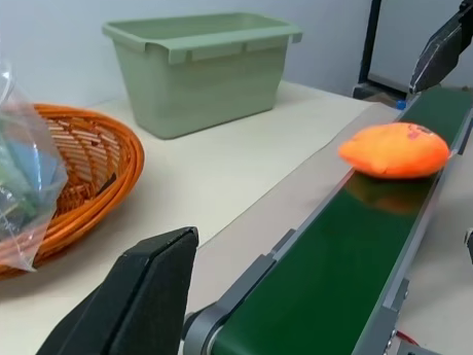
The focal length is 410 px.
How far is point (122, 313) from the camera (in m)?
0.063
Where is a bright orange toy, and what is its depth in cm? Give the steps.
Pixel: (392, 150)
Opposite edges: (338, 150), (449, 150)
Size in the image = 449 - 338 = 111 px
Physical size ≈ 10.5 cm
Depth = focal length × physical size / size in the image = 410 × 10.5 / 111 = 38.8 cm
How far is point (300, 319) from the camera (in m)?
0.257
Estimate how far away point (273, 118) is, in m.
0.699
